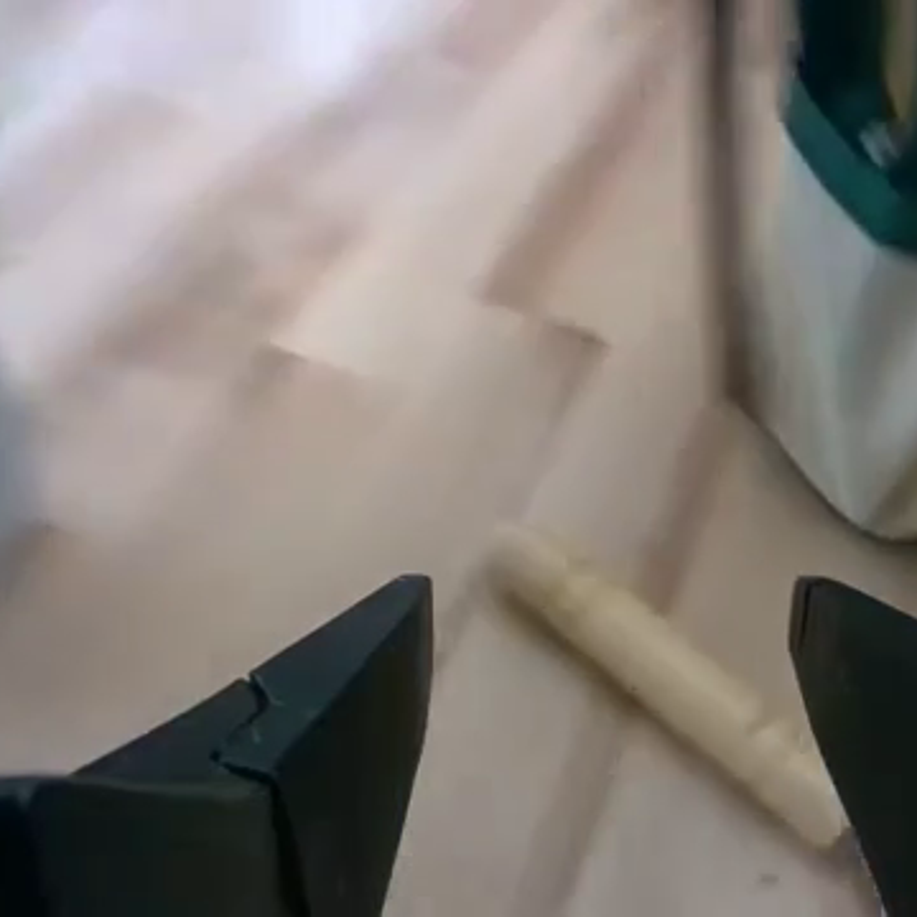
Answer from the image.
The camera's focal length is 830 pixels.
Query: Which half of the picture (left or right) would you mask so that the wooden handle disappears?
(a) left (b) right
Result: b
Query: After a pan to centre the wooden handle that stops halfway, on which side of centre does the wooden handle remain, right or left?
(a) right (b) left
Result: a
